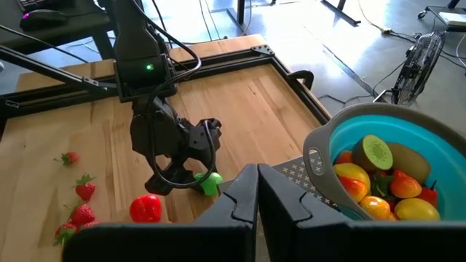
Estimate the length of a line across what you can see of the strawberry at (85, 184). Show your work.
True span ≈ 4.3 cm
Edges: (79, 196), (90, 177)
Span in pixels = √((90 − 79)² + (196 − 177)²) = 22 px
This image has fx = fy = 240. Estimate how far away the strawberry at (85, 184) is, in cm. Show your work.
Distance = focal length × true span / span in pixels = 240 × 4.3 / 22 = 46.9 cm
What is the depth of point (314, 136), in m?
0.29
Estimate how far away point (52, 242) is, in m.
0.39
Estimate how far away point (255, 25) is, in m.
2.75
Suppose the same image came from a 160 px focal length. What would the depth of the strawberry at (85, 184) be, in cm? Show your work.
Distance = focal length × true span / span in pixels = 160 × 4.3 / 22 = 31.3 cm
